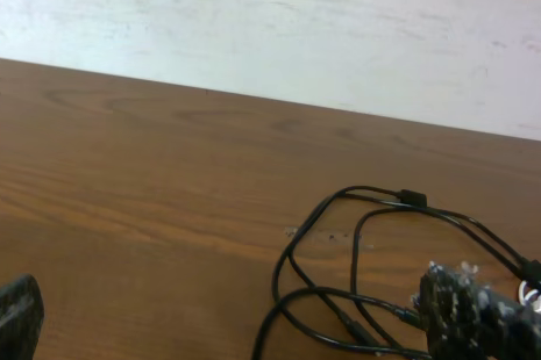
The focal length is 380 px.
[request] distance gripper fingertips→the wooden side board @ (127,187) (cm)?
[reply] Roughly 29.6 cm.
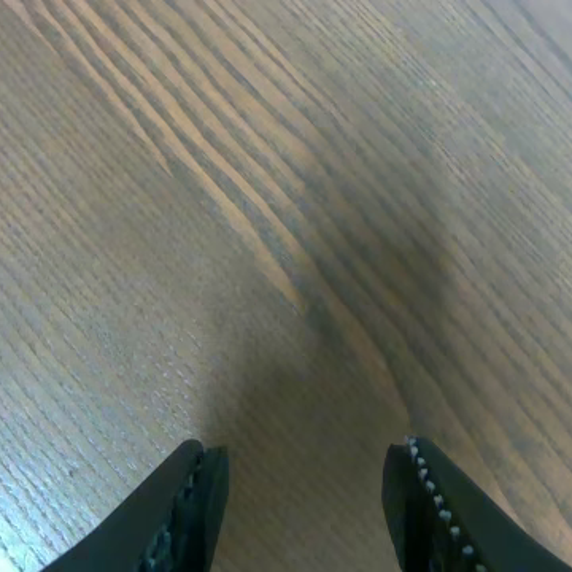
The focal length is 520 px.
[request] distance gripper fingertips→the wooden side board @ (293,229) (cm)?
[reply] Roughly 13.2 cm.
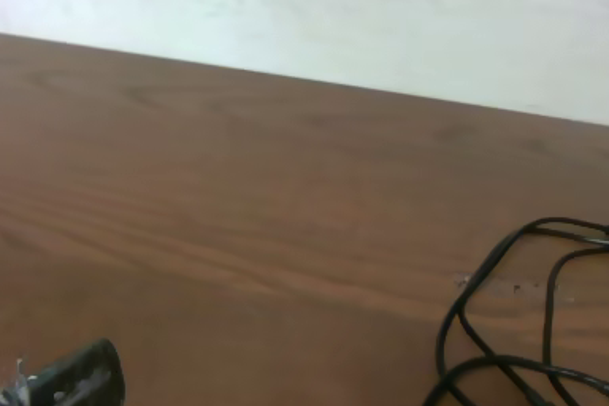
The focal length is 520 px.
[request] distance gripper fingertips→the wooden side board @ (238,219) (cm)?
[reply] Roughly 29.6 cm.
